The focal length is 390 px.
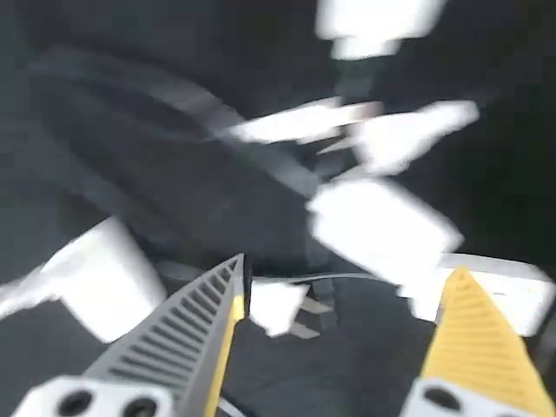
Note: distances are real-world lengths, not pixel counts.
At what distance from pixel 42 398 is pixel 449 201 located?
16.6 centimetres

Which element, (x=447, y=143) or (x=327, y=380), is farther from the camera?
(x=327, y=380)

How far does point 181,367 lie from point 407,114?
13.1cm

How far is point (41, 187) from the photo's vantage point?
188 mm

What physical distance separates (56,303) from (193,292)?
158 millimetres

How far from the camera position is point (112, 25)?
15.5 cm

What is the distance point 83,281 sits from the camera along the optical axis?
0.664 feet

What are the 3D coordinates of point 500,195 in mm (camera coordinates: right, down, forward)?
(100, -6, 176)

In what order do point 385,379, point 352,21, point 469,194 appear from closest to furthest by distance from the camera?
point 352,21 → point 469,194 → point 385,379

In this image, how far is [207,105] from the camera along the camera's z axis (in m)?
0.17

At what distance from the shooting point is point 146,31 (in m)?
0.15

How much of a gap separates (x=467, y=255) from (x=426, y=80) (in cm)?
8.7

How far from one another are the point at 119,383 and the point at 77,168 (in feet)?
0.44

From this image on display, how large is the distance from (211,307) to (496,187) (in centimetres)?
13.9

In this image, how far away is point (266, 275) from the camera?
0.689ft

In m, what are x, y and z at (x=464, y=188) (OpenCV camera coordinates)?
(0.083, -0.009, 0.175)

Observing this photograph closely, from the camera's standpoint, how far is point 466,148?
0.549 feet

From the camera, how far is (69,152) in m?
0.18

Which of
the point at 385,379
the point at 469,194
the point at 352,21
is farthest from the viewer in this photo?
the point at 385,379

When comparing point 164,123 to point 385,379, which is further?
point 385,379

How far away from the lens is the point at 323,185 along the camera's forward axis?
18.3 centimetres

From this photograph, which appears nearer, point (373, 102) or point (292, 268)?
point (373, 102)

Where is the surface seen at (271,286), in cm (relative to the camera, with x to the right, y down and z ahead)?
(-0.3, 4.1, 20.8)
